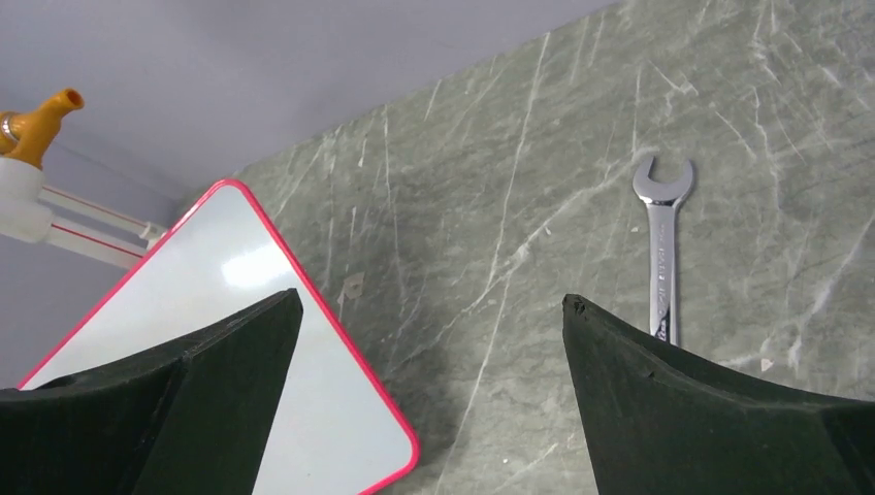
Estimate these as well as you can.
(1) L/R offset to the metal wrench at (663, 196) from the tips?
Solution: Right: 7.2 inches
(2) Compute the distance along the gripper's forward axis from the finger tips to the metal wrench at (663, 196).
Solution: 7.3 inches
